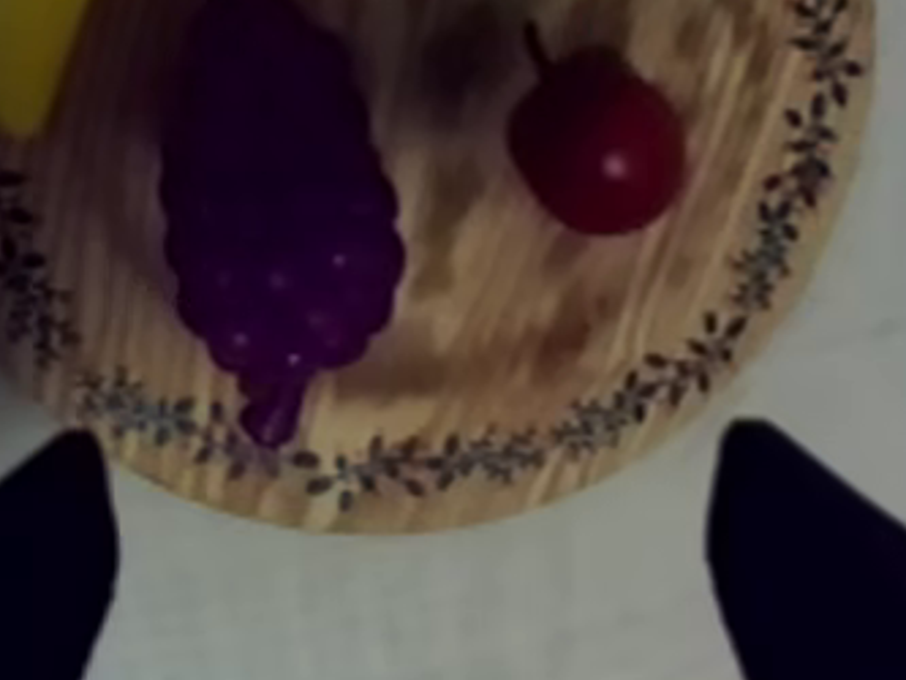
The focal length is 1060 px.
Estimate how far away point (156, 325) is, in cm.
29.0
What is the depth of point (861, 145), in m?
0.332
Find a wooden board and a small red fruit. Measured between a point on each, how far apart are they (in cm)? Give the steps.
Wooden board: pixel (561, 349), depth: about 31.4 cm
Small red fruit: pixel (591, 129), depth: about 27.4 cm
Difference across the image: about 6.2 cm
Depth difference = 31.4 - 27.4 = 4.0 cm
Straight-line distance = sqrt(difference across the image^2 + depth difference^2) = sqrt(6.2^2 + 4.0^2) = 7.4 cm
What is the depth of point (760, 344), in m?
0.330
